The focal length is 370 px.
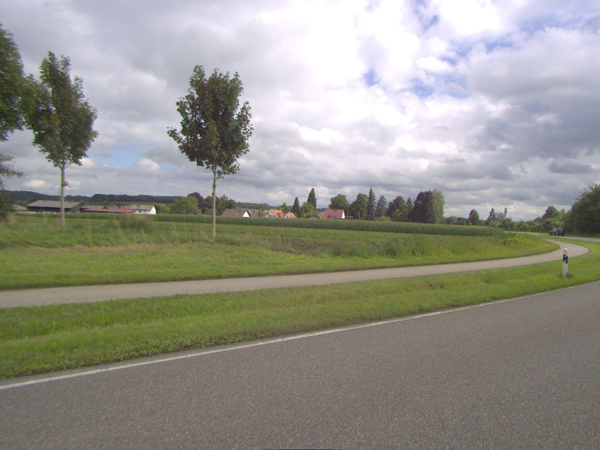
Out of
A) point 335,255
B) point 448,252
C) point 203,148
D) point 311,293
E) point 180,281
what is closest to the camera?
point 311,293

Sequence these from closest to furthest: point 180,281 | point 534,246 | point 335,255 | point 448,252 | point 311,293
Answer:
point 311,293, point 180,281, point 335,255, point 448,252, point 534,246

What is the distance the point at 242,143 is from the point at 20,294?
10426mm

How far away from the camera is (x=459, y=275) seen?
12.6 metres

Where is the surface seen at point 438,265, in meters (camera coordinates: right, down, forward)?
(5.91, 1.66, 15.59)

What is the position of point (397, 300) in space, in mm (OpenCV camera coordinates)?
(2046, 1517, 7691)

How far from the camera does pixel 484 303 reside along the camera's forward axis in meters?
7.60

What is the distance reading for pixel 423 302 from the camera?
7478 mm

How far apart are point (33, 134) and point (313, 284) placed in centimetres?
1494

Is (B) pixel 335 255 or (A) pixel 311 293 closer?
(A) pixel 311 293

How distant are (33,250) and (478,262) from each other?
17928 mm

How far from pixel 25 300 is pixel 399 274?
9.94 m

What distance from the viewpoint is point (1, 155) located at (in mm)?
20655

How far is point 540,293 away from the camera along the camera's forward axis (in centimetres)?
902

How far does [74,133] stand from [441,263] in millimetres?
17510

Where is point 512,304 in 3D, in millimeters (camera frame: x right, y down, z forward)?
(4400, 1579, 7566)

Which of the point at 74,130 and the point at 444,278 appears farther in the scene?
the point at 74,130

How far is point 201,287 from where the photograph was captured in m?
9.33

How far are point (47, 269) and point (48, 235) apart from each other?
5.03 m

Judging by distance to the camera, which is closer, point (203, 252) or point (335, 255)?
point (203, 252)

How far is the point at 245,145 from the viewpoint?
16211 millimetres

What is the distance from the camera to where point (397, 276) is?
1151 cm

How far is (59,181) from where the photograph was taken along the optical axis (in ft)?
55.8
